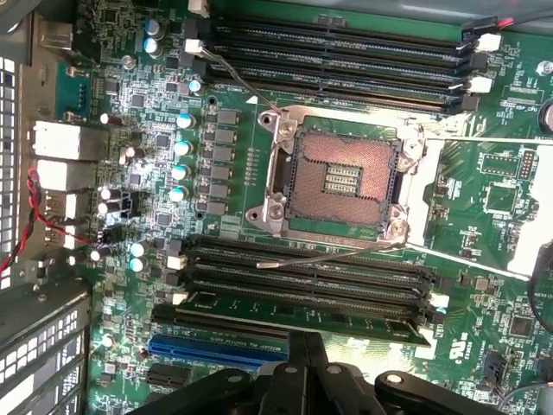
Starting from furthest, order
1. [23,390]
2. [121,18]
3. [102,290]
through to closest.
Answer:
1. [102,290]
2. [121,18]
3. [23,390]

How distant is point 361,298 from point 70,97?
205mm

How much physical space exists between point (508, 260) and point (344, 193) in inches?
4.15

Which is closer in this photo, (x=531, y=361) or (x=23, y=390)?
(x=23, y=390)

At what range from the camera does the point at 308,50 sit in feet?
0.607

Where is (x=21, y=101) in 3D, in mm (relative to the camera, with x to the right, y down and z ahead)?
(-124, -53, 163)

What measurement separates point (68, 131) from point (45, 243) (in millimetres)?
68

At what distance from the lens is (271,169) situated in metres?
0.191

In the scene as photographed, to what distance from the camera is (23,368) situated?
6.41 inches

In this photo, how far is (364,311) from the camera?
204mm

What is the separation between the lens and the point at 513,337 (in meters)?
0.205

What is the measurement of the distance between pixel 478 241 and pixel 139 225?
202 millimetres

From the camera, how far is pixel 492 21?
0.559ft

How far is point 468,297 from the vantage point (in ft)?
0.666

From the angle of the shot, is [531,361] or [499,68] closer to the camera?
[499,68]

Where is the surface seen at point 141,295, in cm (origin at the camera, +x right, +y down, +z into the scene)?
(-8.4, 5.2, 21.2)

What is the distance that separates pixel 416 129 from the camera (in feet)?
0.623

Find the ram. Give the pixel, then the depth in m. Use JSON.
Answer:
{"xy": [302, 309], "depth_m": 0.202}
